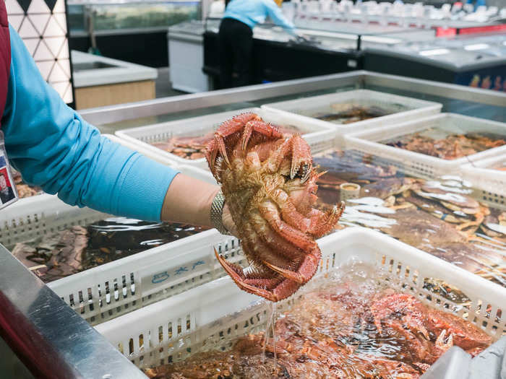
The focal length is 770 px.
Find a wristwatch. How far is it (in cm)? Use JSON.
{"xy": [218, 213], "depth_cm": 109.1}
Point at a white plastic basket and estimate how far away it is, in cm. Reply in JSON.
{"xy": [209, 125], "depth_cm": 195.8}
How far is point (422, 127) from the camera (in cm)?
207.1
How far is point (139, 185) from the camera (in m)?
1.119
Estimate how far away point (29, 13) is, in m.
2.004
